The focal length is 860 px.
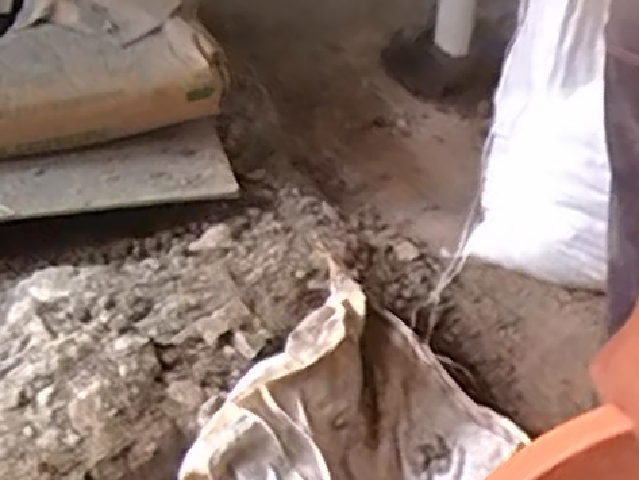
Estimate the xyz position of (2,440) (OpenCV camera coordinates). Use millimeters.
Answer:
(-260, 164, 688)

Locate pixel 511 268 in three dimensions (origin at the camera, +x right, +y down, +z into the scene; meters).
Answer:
(0.218, 0.032, 1.036)

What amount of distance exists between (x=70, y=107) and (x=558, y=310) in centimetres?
59.1

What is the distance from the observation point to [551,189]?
38.49 inches

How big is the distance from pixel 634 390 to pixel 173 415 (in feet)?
1.170

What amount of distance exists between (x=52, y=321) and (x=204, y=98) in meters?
0.345

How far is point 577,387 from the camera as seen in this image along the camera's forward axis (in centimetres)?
91.0

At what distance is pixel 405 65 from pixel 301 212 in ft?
1.690

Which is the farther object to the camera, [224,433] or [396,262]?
[396,262]

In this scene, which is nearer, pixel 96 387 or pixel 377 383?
pixel 96 387

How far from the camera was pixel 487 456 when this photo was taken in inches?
30.71

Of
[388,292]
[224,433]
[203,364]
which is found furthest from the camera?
[388,292]

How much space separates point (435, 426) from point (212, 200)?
374mm

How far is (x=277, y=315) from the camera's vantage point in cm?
85.7

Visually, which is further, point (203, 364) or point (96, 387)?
point (203, 364)

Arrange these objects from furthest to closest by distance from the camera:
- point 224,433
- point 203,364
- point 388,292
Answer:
1. point 388,292
2. point 203,364
3. point 224,433

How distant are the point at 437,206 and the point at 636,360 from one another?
2.119 ft

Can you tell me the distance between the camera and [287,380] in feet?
2.351

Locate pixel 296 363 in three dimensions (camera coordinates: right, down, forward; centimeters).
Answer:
(-2.1, 10.3, 73.4)

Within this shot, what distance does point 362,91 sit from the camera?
1416mm

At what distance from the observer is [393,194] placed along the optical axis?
1201mm

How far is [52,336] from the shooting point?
0.755 m

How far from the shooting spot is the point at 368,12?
141.6 centimetres
